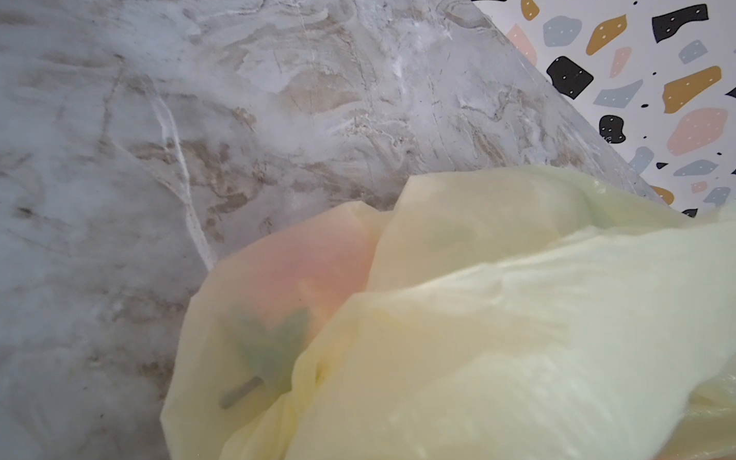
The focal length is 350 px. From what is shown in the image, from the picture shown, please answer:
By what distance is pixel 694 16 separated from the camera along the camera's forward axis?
43.4 cm

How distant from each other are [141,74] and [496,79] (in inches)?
12.54

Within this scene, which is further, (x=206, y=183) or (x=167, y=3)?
(x=167, y=3)

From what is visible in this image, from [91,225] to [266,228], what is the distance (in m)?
0.070

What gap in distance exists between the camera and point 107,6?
0.157m

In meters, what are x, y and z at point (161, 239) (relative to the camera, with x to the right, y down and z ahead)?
(-0.084, 0.004, 0.131)

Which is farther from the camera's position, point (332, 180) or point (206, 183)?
point (332, 180)

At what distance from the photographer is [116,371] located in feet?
0.344

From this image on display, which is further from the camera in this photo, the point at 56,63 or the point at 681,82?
the point at 681,82

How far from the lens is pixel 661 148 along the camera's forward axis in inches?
21.10

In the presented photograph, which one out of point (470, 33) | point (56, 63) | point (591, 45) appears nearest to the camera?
point (56, 63)

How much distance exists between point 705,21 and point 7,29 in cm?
58.6

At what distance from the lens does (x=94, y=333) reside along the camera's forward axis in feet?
0.345

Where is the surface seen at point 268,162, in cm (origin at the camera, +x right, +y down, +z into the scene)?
(-5.2, -3.2, 17.6)

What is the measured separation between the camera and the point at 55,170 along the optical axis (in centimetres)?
11.8

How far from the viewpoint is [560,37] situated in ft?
1.512

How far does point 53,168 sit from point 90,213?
2.0cm

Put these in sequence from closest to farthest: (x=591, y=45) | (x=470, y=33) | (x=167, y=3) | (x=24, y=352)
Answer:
(x=24, y=352) < (x=167, y=3) < (x=470, y=33) < (x=591, y=45)

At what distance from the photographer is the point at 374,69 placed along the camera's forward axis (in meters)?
0.260

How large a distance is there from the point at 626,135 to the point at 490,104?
0.296 metres

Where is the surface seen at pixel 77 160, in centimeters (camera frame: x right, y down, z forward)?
(-11.4, -2.6, 12.3)

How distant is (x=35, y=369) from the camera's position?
9.2 centimetres

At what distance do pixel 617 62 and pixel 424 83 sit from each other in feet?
1.017
